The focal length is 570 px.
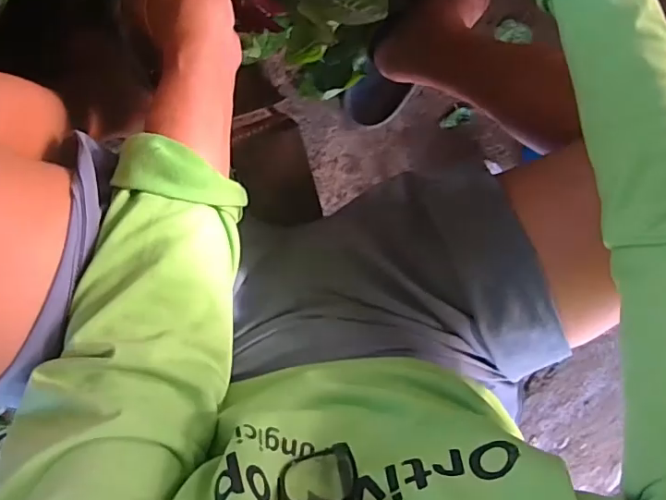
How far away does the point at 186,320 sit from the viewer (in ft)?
1.057

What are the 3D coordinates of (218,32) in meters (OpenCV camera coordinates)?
(-0.081, -0.153, 0.375)

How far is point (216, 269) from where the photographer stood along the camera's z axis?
0.353m

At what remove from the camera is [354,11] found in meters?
0.469

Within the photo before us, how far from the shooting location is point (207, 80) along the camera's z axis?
366 mm

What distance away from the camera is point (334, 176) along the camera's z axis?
2.538ft

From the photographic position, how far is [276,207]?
551mm

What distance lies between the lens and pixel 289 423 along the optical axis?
0.320 metres

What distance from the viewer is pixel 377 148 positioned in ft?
2.545

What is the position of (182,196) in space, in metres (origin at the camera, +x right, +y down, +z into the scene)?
(-0.092, -0.032, 0.339)

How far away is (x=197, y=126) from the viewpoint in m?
0.360
